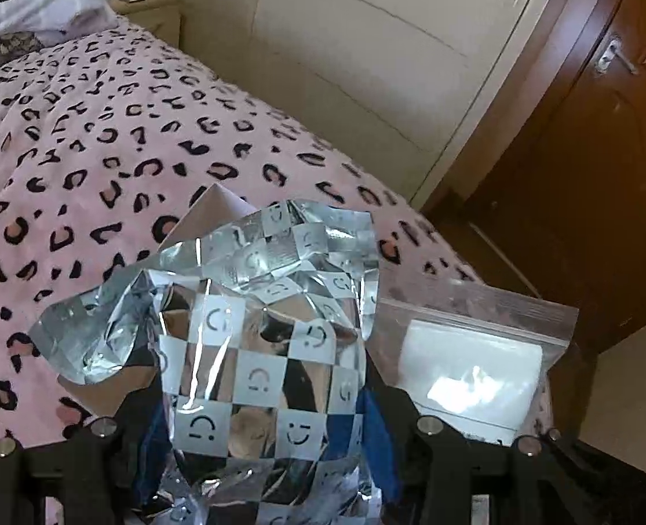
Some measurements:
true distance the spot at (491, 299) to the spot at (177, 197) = 31.5 cm
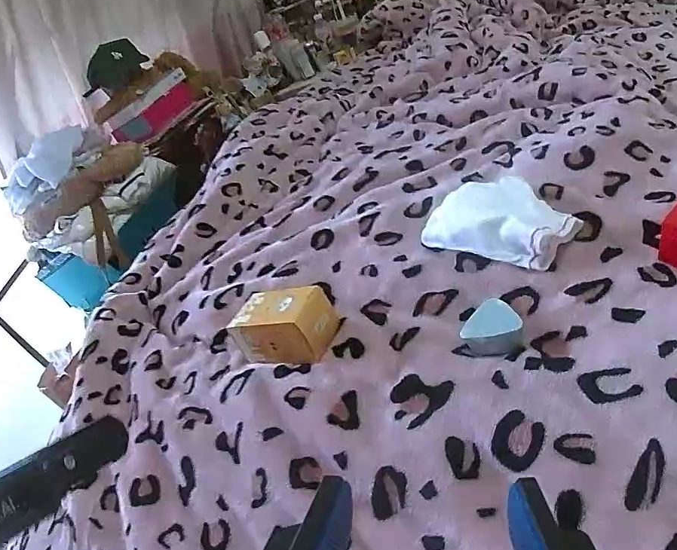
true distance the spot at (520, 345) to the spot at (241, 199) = 49.8 cm
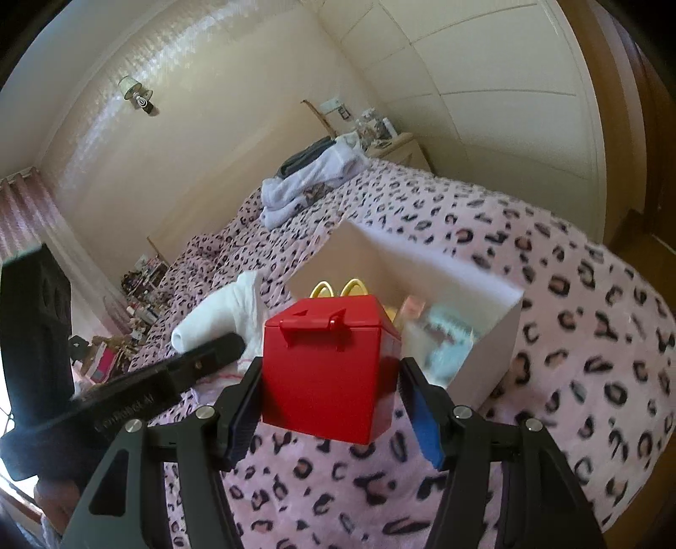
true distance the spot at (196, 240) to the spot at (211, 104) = 105.4 cm
